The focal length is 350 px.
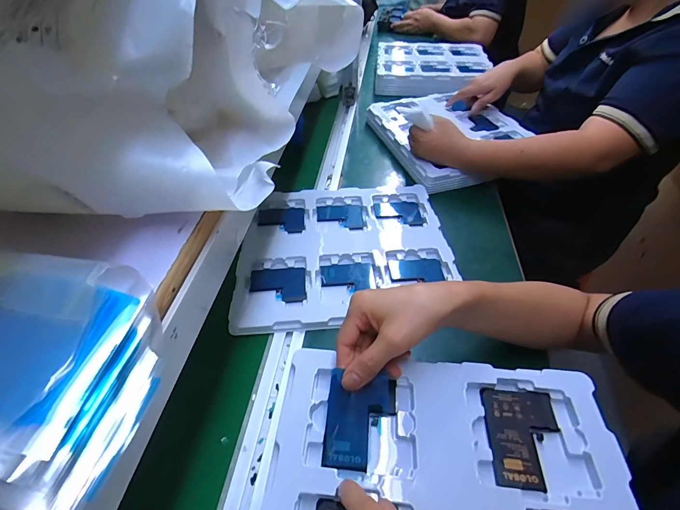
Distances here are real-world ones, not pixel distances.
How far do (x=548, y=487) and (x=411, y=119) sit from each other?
21.26 inches

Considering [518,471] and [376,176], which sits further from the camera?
[376,176]

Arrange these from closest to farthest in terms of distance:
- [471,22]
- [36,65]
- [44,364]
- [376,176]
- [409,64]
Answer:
[44,364], [36,65], [376,176], [409,64], [471,22]

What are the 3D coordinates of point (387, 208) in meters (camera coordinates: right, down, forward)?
(0.082, -0.082, 0.599)

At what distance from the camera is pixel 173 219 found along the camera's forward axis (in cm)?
24.2

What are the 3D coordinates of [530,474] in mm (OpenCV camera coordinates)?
(152, 175, 275)

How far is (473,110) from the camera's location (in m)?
0.76

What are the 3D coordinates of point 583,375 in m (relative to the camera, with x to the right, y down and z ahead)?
(0.227, 0.113, 0.322)

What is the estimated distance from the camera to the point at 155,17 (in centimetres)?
16.1

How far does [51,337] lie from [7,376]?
0.64 inches

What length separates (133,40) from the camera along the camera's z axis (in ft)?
0.53

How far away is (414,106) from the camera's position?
0.81 meters

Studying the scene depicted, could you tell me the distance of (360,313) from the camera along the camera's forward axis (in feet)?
1.00

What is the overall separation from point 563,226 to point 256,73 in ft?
2.52

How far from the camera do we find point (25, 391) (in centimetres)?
11.6

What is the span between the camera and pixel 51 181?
19.1cm

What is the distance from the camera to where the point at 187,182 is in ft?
0.69

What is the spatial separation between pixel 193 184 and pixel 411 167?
51.5cm

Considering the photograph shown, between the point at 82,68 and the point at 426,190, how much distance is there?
1.773 ft

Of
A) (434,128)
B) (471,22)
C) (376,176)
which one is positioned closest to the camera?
(434,128)

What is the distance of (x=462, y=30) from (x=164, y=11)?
1.23 meters

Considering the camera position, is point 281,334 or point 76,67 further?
point 281,334

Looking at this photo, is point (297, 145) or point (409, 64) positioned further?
point (409, 64)
